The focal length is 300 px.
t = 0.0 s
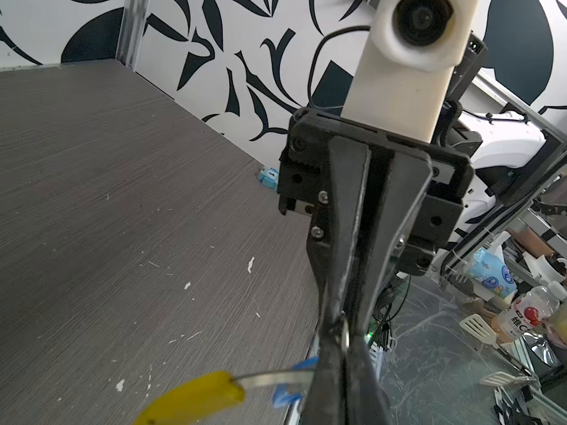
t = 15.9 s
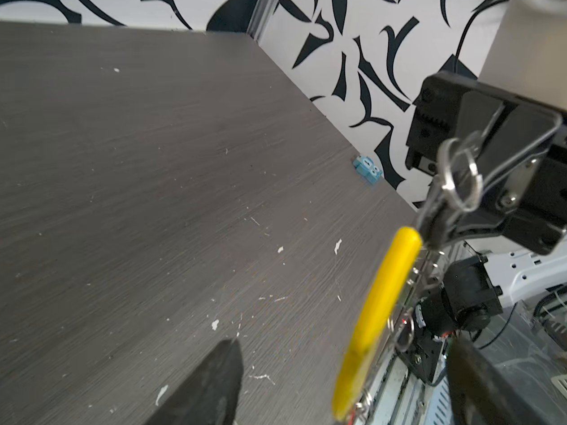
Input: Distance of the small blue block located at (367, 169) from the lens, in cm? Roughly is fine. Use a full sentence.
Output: The small blue block located at (367, 169) is at a depth of 67 cm.
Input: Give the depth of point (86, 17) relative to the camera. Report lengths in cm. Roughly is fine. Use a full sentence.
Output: Point (86, 17) sits 59 cm from the camera.
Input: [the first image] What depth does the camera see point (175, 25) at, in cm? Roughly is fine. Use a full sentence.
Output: In camera coordinates, point (175, 25) has a depth of 79 cm.
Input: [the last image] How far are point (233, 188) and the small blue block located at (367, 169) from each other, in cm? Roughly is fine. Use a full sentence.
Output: The small blue block located at (367, 169) lies at a distance from point (233, 188) of about 33 cm.
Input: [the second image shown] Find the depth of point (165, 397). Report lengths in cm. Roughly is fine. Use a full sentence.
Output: Relative to the camera, point (165, 397) sits at a depth of 33 cm.
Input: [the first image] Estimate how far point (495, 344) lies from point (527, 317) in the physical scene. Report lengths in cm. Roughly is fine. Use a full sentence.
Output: The distance of point (527, 317) from point (495, 344) is about 10 cm.
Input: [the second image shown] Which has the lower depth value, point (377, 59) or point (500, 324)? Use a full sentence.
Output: Depth-wise, of point (377, 59) and point (500, 324), the nearer is point (500, 324).
